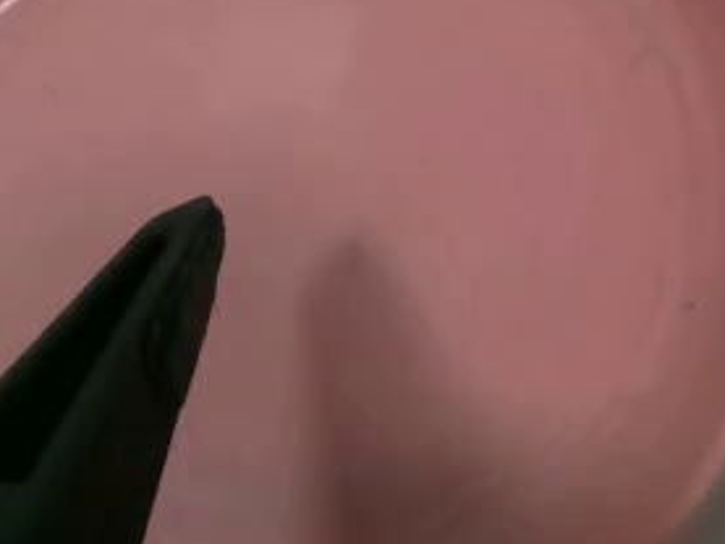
pixel [488, 234] z distance from camera (inches) ... 5.6
pixel [273, 485] z distance from camera (inches) ... 5.4
pixel [569, 472] z distance from camera (inches) ... 4.9
pixel [17, 289] z distance from camera (inches) ... 6.4
